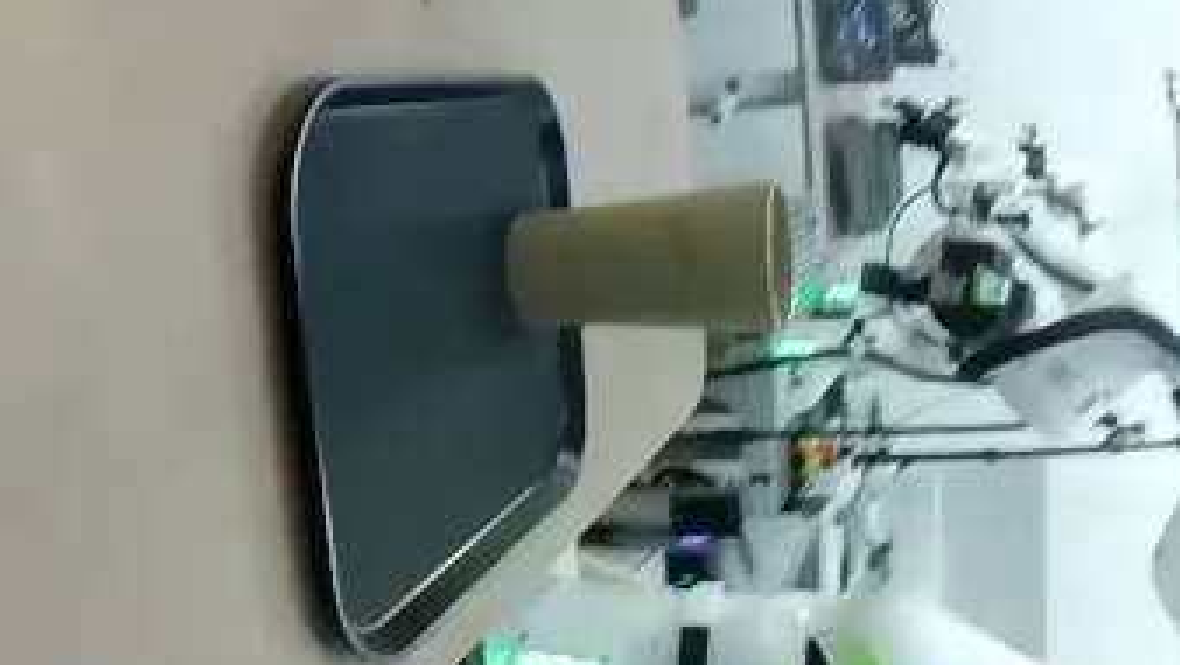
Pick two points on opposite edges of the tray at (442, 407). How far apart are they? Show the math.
Actual size: about 26.3 cm
Edge pixels: (412, 82), (455, 599)
Apparent size = sqrt((455 - 412)^2 + (599 - 82)^2) = 519 px
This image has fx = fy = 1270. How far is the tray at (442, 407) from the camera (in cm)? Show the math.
Distance from the camera = focal length * actual size / apparent size = 1270 * 26.3 / 519 = 64.4 cm
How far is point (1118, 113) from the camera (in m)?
3.299
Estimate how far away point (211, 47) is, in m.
0.477
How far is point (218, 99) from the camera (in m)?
0.479
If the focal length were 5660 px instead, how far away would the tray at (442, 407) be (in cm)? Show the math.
Distance from the camera = focal length * actual size / apparent size = 5660 * 26.3 / 519 = 286.8 cm
